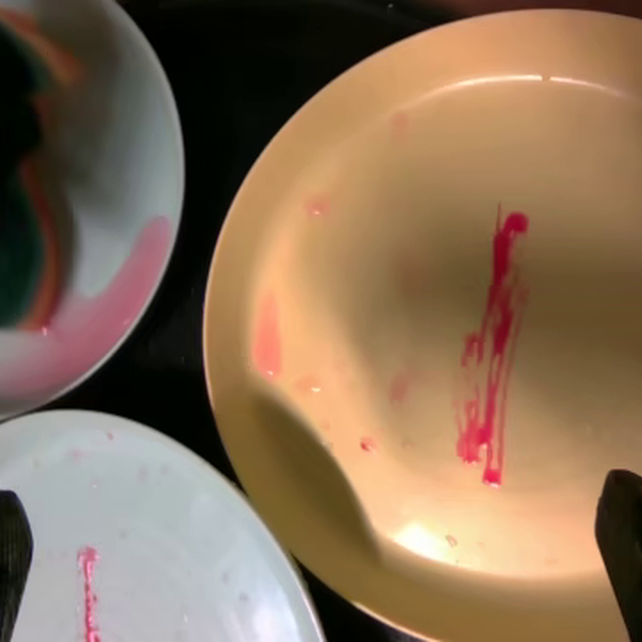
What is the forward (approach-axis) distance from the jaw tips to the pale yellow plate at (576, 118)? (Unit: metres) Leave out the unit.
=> 0.114
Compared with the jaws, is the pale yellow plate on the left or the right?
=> right
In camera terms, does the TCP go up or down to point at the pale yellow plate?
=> up
